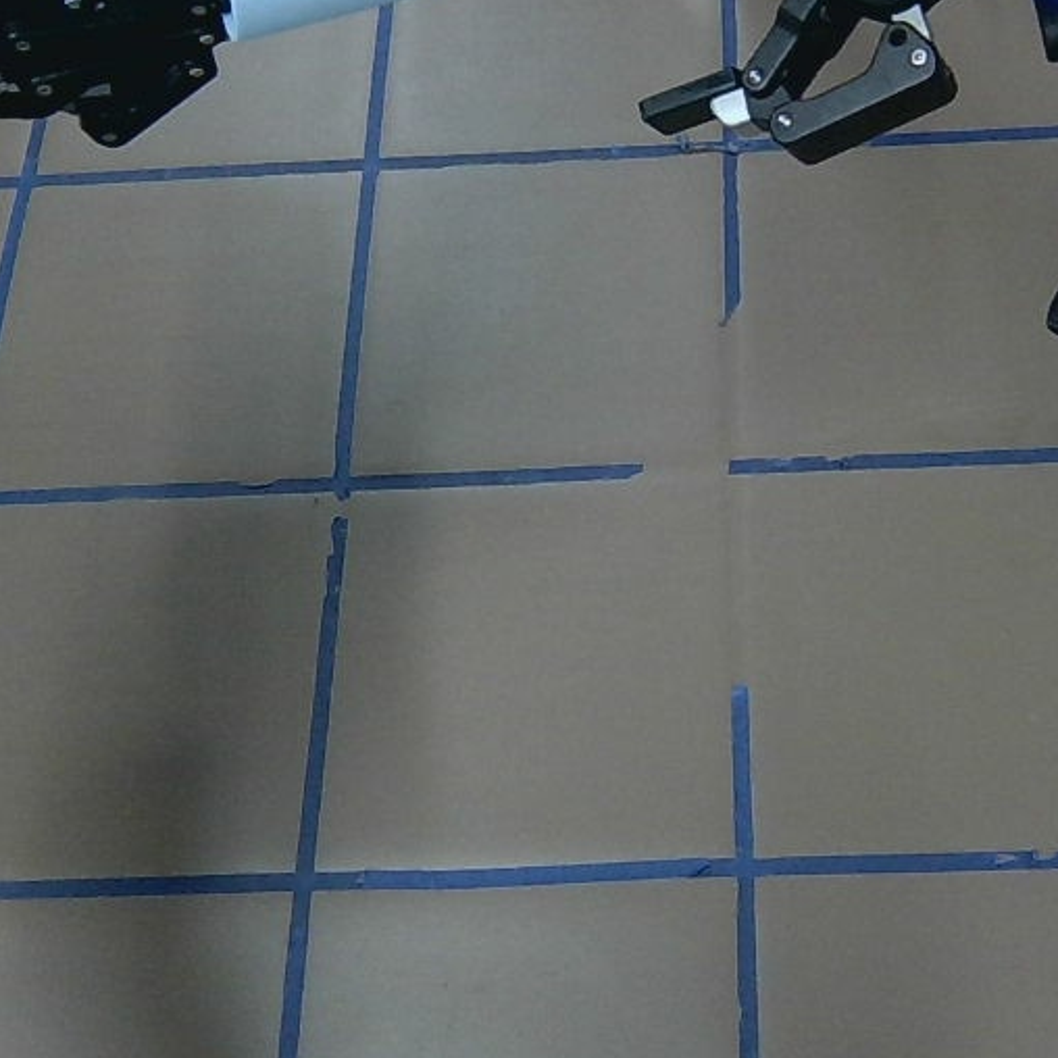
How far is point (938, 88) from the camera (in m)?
0.475
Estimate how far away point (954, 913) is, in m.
0.768
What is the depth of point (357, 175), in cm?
99.0
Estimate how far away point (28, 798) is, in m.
0.825
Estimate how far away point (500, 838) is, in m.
0.800
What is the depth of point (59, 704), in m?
0.841
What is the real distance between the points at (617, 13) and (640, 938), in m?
0.636
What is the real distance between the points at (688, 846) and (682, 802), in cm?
2.4
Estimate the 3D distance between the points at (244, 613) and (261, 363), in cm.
17.2
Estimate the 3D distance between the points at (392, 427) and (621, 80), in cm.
30.1
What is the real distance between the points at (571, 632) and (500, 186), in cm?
32.3
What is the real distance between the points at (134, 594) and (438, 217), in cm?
31.3
